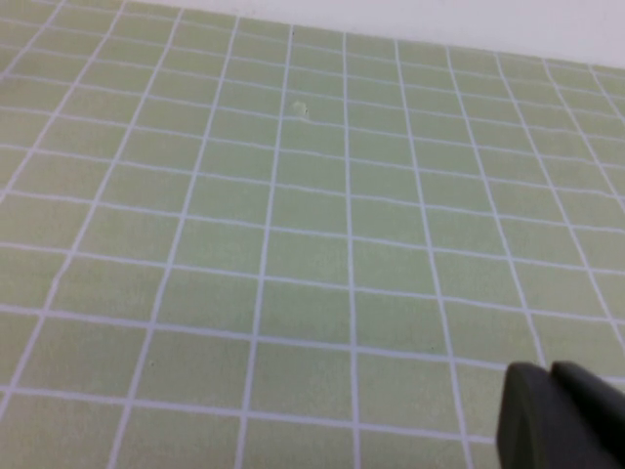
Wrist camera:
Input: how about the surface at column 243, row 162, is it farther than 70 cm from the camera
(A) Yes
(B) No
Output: B
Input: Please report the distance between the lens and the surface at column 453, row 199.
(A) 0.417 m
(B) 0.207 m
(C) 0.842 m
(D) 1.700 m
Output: A
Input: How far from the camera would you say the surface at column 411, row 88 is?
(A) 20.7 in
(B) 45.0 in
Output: A
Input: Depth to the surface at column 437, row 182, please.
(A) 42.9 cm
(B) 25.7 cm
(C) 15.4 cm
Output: A
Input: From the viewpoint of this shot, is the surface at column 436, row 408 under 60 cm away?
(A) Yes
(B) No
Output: A
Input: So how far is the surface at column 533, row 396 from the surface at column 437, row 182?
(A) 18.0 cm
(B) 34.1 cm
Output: B
